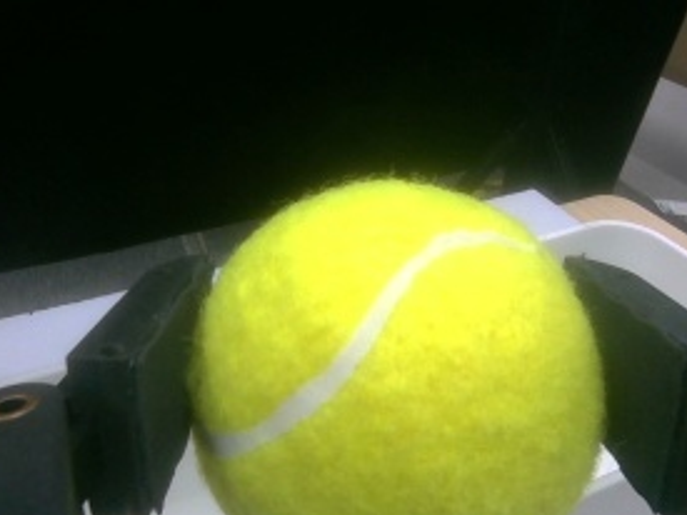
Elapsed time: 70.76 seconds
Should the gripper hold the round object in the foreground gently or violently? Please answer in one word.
Gently

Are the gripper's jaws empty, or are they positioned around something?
Positioned around something

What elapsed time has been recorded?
The recorded elapsed time is 70.76 seconds.

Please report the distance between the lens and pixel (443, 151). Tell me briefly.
Approximately 122.0 centimeters.

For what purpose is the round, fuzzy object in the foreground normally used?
Playing tennis

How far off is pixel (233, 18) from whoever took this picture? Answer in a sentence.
The camera is 85.6 centimeters from pixel (233, 18).

